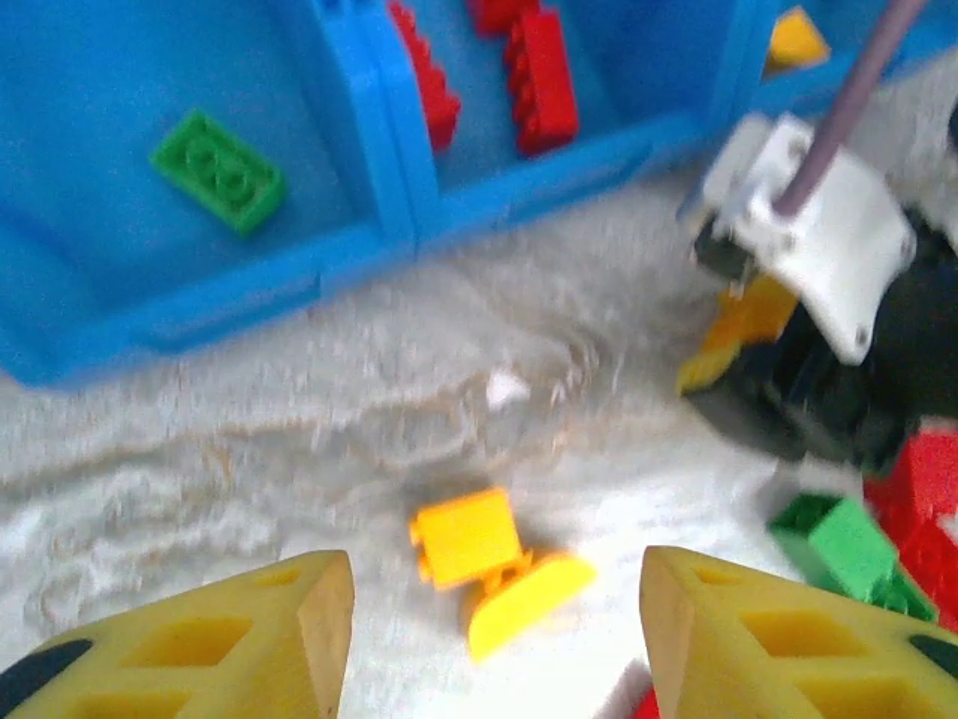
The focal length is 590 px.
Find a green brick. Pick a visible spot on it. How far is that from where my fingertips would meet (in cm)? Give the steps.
Where the fingertips would meet: pixel (494, 581), depth ≈ 9.3 cm
Green brick: pixel (219, 168), depth ≈ 25.8 cm
Ahead = object depth − fingertip depth = 25.8 − 9.3 = 16.5 cm
Right of the fingertips ≈ -11.9 cm
Down from the fingertips ≈ -12.0 cm
Distance = √(ahead² + right² + down²) = √(16.5² + (-11.9)² + (-12.0)²) = 23.6 cm
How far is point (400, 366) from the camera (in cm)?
28.3
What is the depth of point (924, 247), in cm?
21.6
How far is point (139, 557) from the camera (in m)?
0.25
